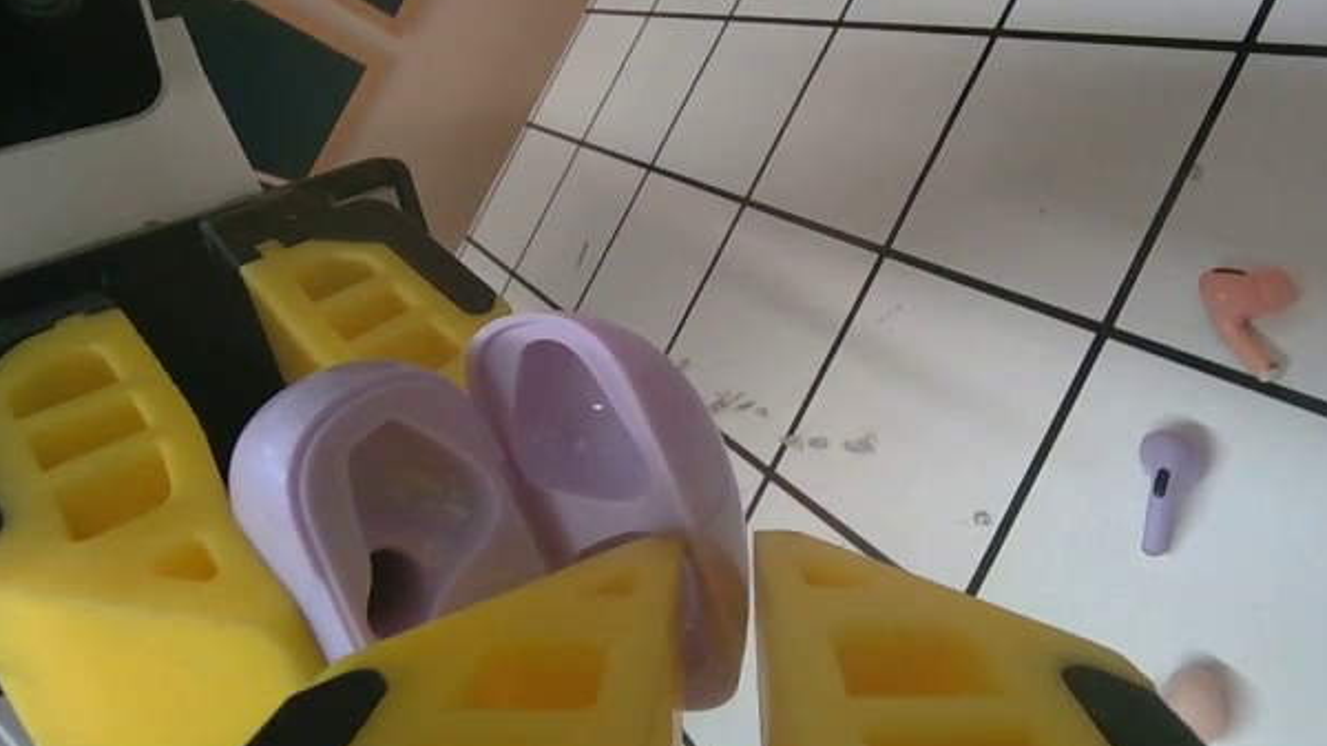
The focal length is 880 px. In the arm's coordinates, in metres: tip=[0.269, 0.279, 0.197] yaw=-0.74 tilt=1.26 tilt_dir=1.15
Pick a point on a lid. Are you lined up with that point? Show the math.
Lid: pixel (598, 426)
Spot straight below the gripper: (722, 579)
Gap right in the picture ≈ 0.000 m
Gap up in the picture ≈ 0.012 m
Picture right, in the arm's axes = (cos(yaw), sin(yaw)) = (cos(-0.74), sin(-0.74)) = (0.738, -0.674)
Picture up, in the arm's axes = (-sin(yaw), cos(yaw)) = (0.674, 0.738)
Move = gap right * picture right + gap up * picture up = 0.000 * (0.738, -0.674) + 0.012 * (0.674, 0.738) = (0.008, 0.009) m
Target = tip + move = (0.269, 0.279) + (0.008, 0.009) = (0.277, 0.288) m
Distance to move = sqrt(0.008^2 + 0.009^2) = 0.012 m
Lined up (within 0.02 m)? 0.012 < 0.02, so yes
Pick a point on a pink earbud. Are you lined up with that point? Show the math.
Pink earbud: pixel (1246, 311)
Spot straight below the gripper: (722, 579)
Gap right in the picture ≈ 0.031 m
Gap up in the picture ≈ 0.103 m
Picture right, in the arm's axes = (cos(yaw), sin(yaw)) = (cos(-0.74), sin(-0.74)) = (0.738, -0.674)
Picture up, in the arm's axes = (-sin(yaw), cos(yaw)) = (0.674, 0.738)
Move = gap right * picture right + gap up * picture up = 0.031 * (0.738, -0.674) + 0.103 * (0.674, 0.738) = (0.092, 0.055) m
Target = tip + move = (0.269, 0.279) + (0.092, 0.055) = (0.361, 0.334) m
Distance to move = sqrt(0.092^2 + 0.055^2) = 0.107 m
Lined up (within 0.02 m)? 0.107 >= 0.02, so no
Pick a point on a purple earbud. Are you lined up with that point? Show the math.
Purple earbud: pixel (1162, 483)
Spot straight below the gripper: (722, 579)
Gap right in the picture ≈ -0.004 m
Gap up in the picture ≈ 0.063 m
Picture right, in the arm's axes = (cos(yaw), sin(yaw)) = (cos(-0.74), sin(-0.74)) = (0.738, -0.674)
Picture up, in the arm's axes = (-sin(yaw), cos(yaw)) = (0.674, 0.738)
Move = gap right * picture right + gap up * picture up = -0.004 * (0.738, -0.674) + 0.063 * (0.674, 0.738) = (0.040, 0.049) m
Target = tip + move = (0.269, 0.279) + (0.040, 0.049) = (0.309, 0.328) m
Distance to move = sqrt(0.040^2 + 0.049^2) = 0.063 m
Lined up (within 0.02 m)? 0.063 >= 0.02, so no
